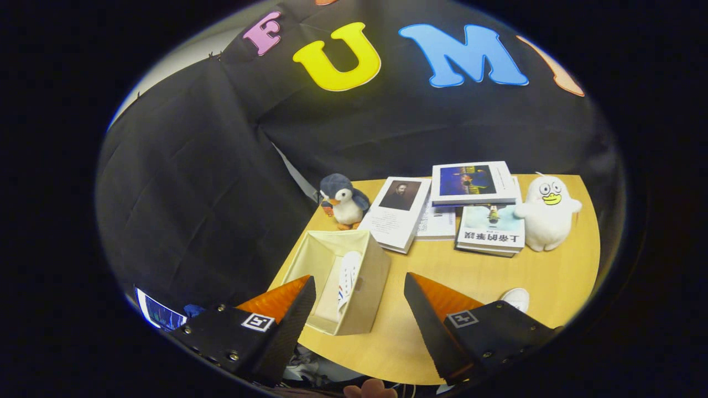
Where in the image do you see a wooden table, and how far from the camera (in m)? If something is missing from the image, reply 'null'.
(475, 276), 0.346 metres
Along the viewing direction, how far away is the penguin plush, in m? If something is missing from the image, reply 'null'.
0.561
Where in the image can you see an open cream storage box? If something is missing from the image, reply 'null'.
(369, 276)
